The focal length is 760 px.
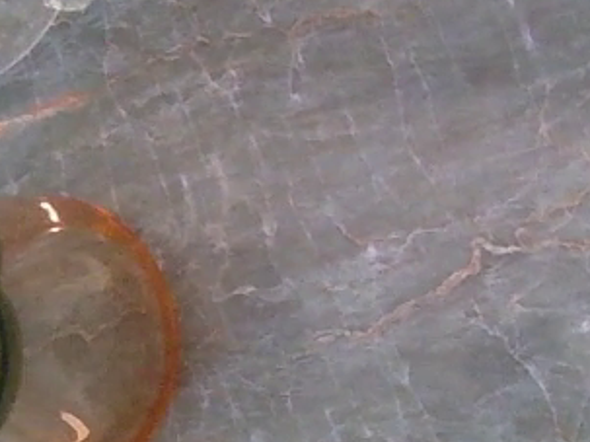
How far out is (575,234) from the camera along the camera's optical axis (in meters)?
0.229

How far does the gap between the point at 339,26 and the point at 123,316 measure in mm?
123

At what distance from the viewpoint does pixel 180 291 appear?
261 millimetres

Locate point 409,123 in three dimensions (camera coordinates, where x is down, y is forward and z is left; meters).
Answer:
(-0.032, 0.249, -0.038)

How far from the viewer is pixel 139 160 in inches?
10.77

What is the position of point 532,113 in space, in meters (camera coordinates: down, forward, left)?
(-0.034, 0.239, -0.076)

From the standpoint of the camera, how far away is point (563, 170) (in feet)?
0.765

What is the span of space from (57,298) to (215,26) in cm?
11.1

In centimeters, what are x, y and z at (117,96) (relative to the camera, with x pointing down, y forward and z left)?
(-4.5, 28.0, 6.4)

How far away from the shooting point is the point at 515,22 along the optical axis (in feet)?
0.804

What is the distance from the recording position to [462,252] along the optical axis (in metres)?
0.238

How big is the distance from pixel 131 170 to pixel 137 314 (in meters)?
0.052

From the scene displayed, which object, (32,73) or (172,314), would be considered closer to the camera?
(172,314)

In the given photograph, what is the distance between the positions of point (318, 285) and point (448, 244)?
44 mm

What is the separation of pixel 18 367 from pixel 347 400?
0.105 m

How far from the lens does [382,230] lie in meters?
0.246

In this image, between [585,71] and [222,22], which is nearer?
[585,71]

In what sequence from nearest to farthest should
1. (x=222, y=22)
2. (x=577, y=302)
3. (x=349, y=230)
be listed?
1. (x=577, y=302)
2. (x=349, y=230)
3. (x=222, y=22)

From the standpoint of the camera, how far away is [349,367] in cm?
24.1

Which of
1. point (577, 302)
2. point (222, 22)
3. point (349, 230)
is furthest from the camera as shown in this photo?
point (222, 22)

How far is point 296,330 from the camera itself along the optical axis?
0.248 metres

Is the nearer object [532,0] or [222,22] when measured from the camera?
[532,0]
